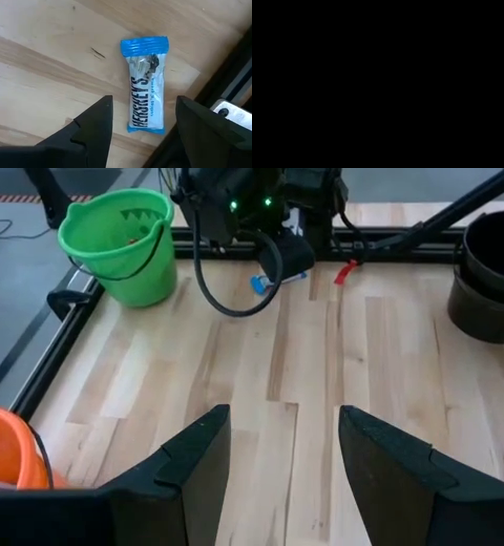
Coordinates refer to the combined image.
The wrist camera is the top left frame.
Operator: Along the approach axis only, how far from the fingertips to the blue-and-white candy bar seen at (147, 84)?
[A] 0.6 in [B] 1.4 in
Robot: B
